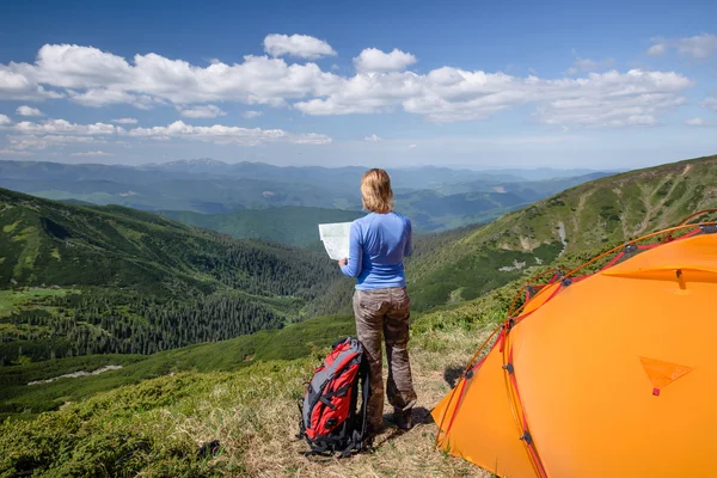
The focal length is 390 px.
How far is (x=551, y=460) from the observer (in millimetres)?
4422

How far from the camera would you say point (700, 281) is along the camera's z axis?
4363 mm

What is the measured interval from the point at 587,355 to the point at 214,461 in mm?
4769

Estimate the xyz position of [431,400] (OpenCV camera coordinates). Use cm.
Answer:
(134, 295, 715)

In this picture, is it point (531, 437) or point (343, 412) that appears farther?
point (343, 412)

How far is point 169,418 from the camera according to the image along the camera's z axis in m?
6.68

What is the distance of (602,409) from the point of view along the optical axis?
4.17 metres

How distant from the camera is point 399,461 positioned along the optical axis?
530cm

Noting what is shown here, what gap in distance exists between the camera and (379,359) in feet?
19.3

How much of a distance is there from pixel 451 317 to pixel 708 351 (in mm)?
11104

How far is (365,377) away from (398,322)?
0.94 meters

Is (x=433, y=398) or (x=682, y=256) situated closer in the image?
(x=682, y=256)

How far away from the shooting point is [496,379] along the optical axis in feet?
17.3

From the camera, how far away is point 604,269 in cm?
538

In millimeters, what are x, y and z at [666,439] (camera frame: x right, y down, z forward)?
(3019, 1964, 3852)

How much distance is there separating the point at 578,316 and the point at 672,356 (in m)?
0.96

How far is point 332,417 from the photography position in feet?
17.8

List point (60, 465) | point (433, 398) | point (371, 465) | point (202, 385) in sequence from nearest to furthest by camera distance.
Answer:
point (60, 465) < point (371, 465) < point (433, 398) < point (202, 385)

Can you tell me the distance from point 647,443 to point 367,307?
3396mm

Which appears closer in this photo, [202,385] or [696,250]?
[696,250]

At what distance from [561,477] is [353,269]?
3386 millimetres

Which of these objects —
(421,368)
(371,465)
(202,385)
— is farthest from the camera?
(202,385)

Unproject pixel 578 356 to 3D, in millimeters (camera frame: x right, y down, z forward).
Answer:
(2530, 1350, 4504)
